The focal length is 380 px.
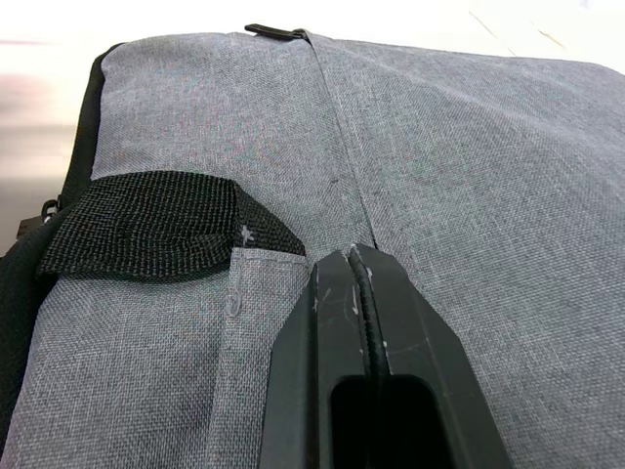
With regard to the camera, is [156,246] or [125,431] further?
[156,246]

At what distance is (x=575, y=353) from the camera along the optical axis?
80 millimetres

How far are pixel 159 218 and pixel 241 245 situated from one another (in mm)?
25

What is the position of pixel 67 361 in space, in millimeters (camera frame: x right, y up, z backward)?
(-53, -28, -82)

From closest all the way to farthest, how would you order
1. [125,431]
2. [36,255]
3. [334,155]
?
[125,431] → [36,255] → [334,155]

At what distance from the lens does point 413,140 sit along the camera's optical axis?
0.120 metres

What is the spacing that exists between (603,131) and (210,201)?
13.6cm

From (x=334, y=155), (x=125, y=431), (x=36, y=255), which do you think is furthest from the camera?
(x=334, y=155)

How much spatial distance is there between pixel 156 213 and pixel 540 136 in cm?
11.7

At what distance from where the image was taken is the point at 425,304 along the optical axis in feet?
0.227

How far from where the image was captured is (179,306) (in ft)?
0.296

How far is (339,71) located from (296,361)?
0.114 m

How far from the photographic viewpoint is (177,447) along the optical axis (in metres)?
0.072

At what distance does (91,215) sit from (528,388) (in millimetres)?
112

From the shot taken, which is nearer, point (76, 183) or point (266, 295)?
point (266, 295)

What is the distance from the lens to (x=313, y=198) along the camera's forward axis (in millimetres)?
112

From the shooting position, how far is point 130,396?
77mm

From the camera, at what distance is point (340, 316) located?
6.7cm

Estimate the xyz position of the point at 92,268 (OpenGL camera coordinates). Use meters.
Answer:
(-0.054, -0.009, -0.093)

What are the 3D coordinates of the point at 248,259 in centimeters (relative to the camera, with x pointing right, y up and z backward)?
(-1.6, -0.7, -9.5)

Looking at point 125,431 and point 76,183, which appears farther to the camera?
point 76,183

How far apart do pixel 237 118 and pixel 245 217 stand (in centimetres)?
4.6

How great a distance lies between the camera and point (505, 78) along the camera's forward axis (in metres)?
0.158
